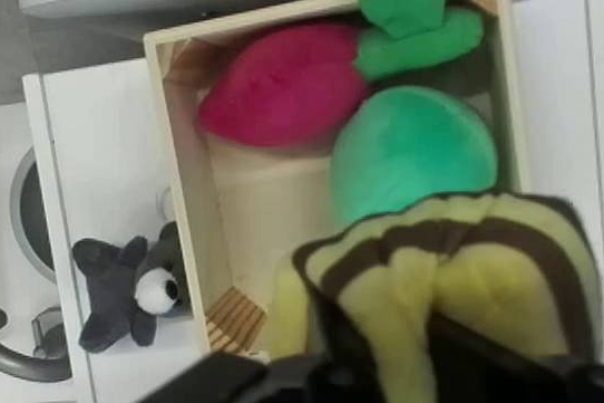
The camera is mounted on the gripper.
Operator: If columns are counted from the image's right edge, is the grey bear plush's column number minus the plush toy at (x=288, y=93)'s negative or positive? Format: JSON
Robot: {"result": "positive"}
Operator: If the two vertical halves of the frame changed places, would the grey bear plush be found to the right of the centre line? Format: JSON
Robot: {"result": "yes"}
Operator: Which of the plush toy or the grey bear plush has the larger y coordinate if y increases downward in the image? Format: JSON
Robot: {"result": "the grey bear plush"}
